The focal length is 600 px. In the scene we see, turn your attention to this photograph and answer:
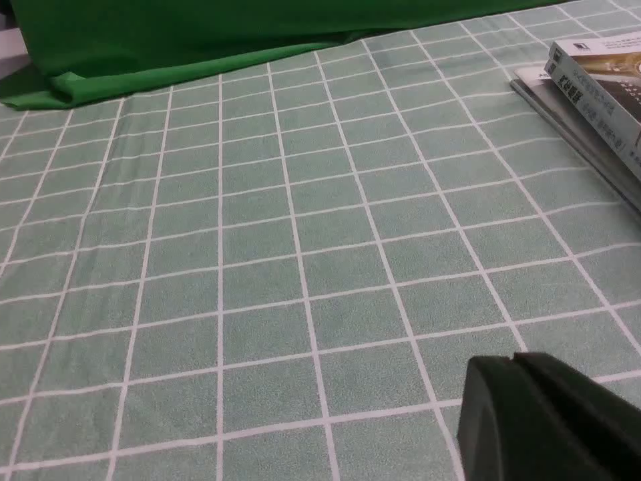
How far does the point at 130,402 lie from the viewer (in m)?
0.289

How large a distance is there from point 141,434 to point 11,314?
0.430 ft

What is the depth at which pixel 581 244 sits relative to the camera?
0.342 metres

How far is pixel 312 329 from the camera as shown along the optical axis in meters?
0.315

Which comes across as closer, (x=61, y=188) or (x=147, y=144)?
(x=61, y=188)

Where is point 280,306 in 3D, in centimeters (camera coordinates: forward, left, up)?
(33.2, 2.2, -3.7)

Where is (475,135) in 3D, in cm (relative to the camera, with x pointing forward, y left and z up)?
(44.7, -11.1, 7.6)

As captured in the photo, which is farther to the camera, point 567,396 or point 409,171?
point 409,171

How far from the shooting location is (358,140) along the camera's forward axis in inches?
18.36

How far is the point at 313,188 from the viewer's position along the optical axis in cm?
42.2

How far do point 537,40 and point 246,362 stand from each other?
41.1cm

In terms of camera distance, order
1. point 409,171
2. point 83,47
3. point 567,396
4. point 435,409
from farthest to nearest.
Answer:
point 83,47 → point 409,171 → point 435,409 → point 567,396

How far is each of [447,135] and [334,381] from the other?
0.235 m

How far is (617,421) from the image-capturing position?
0.081m

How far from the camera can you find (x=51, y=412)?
28.8 centimetres

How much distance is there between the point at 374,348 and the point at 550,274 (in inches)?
4.07

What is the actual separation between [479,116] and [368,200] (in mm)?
128

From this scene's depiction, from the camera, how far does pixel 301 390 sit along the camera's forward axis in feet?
0.934

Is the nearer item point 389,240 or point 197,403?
point 197,403

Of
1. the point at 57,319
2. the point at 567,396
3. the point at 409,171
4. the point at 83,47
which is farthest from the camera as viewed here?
the point at 83,47

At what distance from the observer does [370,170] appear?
17.01 inches

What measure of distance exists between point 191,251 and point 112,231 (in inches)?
2.66

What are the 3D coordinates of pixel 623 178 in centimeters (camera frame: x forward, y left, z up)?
(37.3, -18.0, 3.7)
